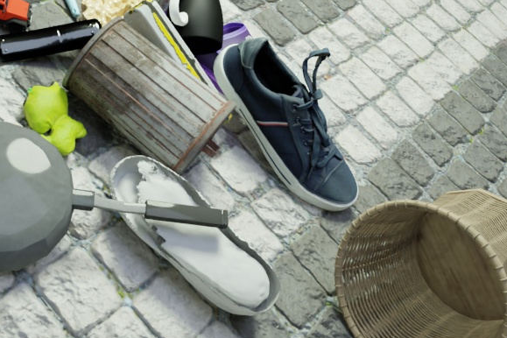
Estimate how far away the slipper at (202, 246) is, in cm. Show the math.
Edge pixels: (117, 162), (265, 311)
True size across the view: about 25.3 cm
Size in the image = sqrt((265 - 117)^2 + (311 - 162)^2) = 210 px
Focal length: about 800 px
Depth = focal length * true size / size in the image = 800 * 25.3 / 210 = 96.4 cm
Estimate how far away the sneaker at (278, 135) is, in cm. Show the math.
Edge pixels: (266, 38), (300, 198)
True size across the view: about 23.3 cm
Size in the image = sqrt((300 - 266)^2 + (198 - 38)^2) = 164 px
Depth = focal length * true size / size in the image = 800 * 23.3 / 164 = 113.7 cm
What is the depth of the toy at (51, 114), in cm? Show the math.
Edge pixels: (34, 85), (70, 153)
True size across the view: about 9.7 cm
Size in the image = sqrt((70 - 34)^2 + (153 - 85)^2) = 77 px
Depth = focal length * true size / size in the image = 800 * 9.7 / 77 = 100.8 cm
